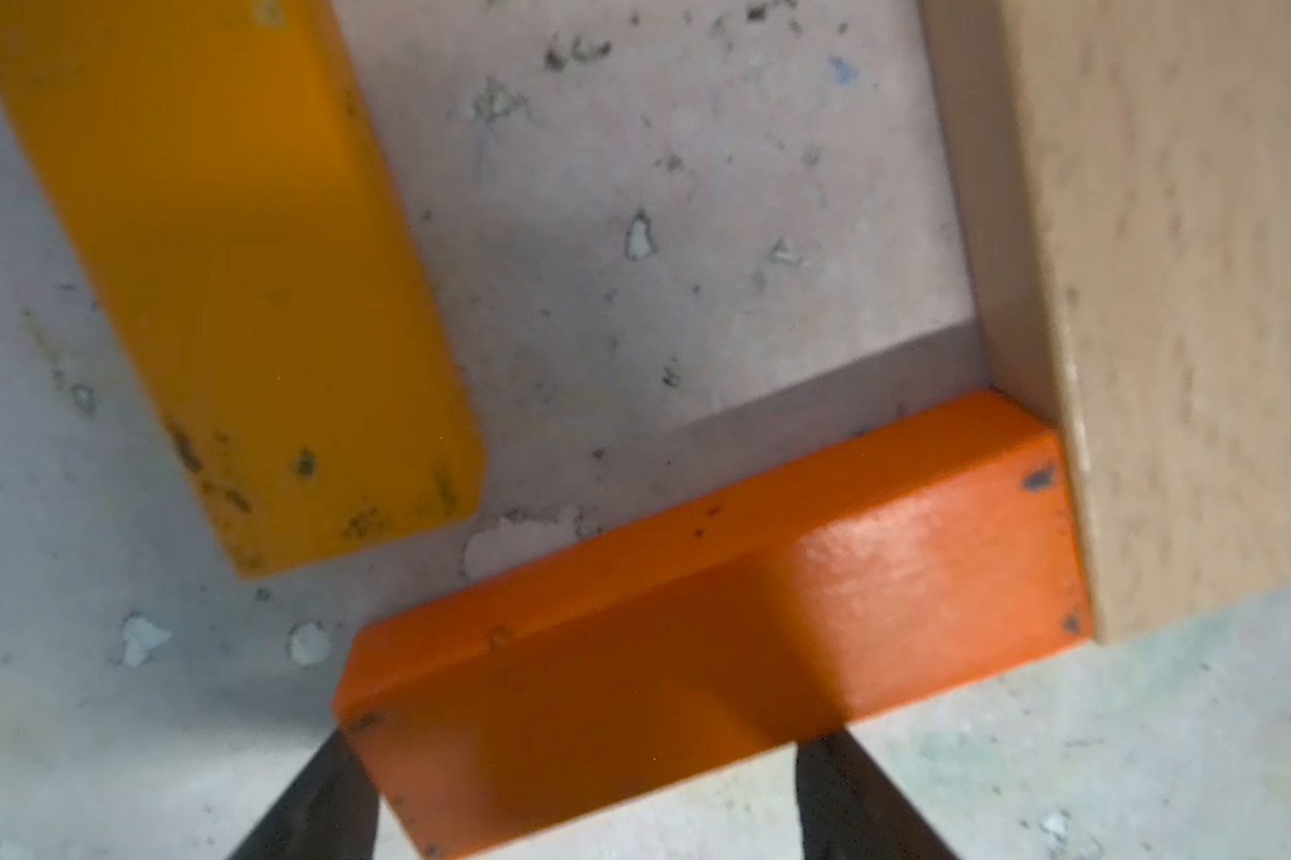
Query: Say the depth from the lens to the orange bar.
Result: About 7.8 cm
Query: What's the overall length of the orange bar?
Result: About 8.7 cm
